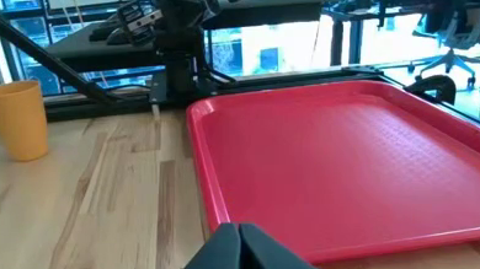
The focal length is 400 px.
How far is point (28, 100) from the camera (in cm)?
54.6
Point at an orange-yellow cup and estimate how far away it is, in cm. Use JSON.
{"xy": [14, 100], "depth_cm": 53.3}
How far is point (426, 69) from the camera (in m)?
3.39
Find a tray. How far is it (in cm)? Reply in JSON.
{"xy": [339, 163], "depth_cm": 48.1}
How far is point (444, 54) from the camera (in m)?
3.37
